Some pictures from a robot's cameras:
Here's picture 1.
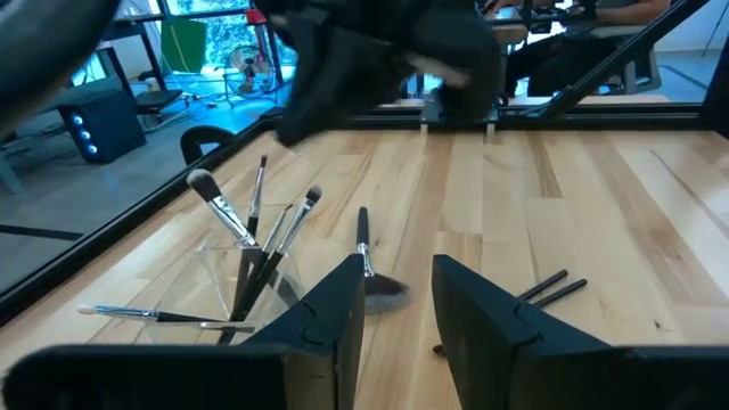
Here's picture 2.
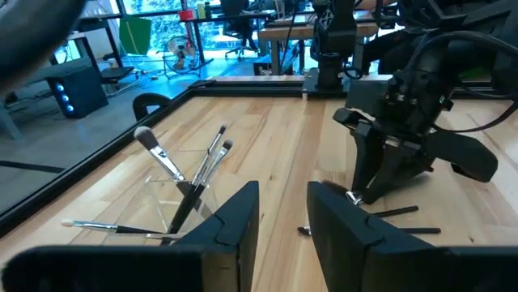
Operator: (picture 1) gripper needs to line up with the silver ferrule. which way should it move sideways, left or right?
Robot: Left.
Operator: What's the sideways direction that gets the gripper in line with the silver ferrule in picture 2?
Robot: Left.
